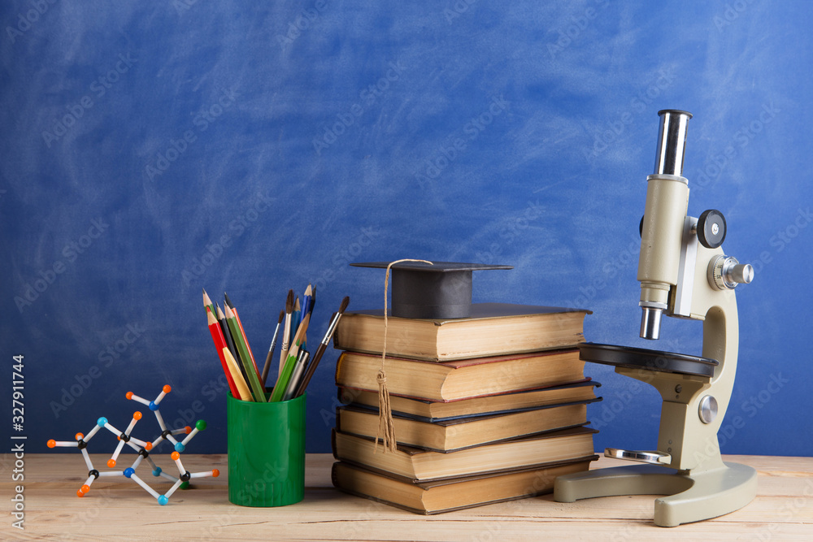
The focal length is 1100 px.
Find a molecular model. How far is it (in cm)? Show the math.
Pixel: (141, 450)
Edges: (48, 445), (219, 471)
Size in pixels = √((219 - 48)² + (471 - 445)²) = 173 px
Physical size ≈ 14.5 cm
Distance = focal length · physical size / size in pixels = 1100 · 14.5 / 173 = 92.2 cm
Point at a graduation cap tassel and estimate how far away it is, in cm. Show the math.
Pixel: (381, 379)
Edges: (384, 451), (394, 261)
Size in pixels = √((394 - 384)² + (451 - 261)²) = 190 px
Physical size ≈ 15.3 cm
Distance = focal length · physical size / size in pixels = 1100 · 15.3 / 190 = 88.6 cm
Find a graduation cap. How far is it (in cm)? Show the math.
Pixel: (432, 288)
Edges: (352, 265), (511, 268)
Size in pixels = √((511 - 352)² + (268 - 265)²) = 159 px
Physical size ≈ 12.9 cm
Distance = focal length · physical size / size in pixels = 1100 · 12.9 / 159 = 89.2 cm
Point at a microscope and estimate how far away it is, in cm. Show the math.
Pixel: (677, 376)
Edges: (671, 526), (687, 113)
Size in pixels = √((687 - 671)² + (526 - 113)²) = 413 px
Physical size ≈ 33.7 cm
Distance = focal length · physical size / size in pixels = 1100 · 33.7 / 413 = 89.8 cm
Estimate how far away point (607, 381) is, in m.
1.107
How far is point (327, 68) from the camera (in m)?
1.076
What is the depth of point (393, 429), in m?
0.882
